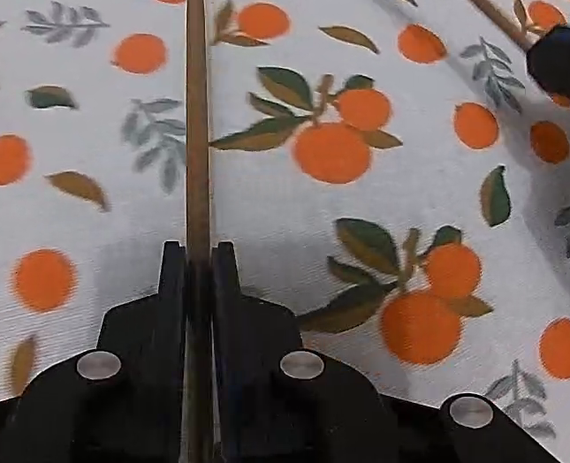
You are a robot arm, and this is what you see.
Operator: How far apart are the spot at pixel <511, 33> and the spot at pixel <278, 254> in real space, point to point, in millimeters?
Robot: ~132 mm
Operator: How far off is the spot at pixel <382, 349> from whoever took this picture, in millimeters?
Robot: Around 163 mm.
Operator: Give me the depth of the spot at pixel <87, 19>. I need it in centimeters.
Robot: I'd say 20.2 cm.
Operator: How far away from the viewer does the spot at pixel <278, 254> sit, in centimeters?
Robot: 17.2 cm or so.
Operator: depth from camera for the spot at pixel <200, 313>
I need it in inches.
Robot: Estimated at 5.0 in.
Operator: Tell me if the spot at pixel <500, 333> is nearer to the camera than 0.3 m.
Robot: yep
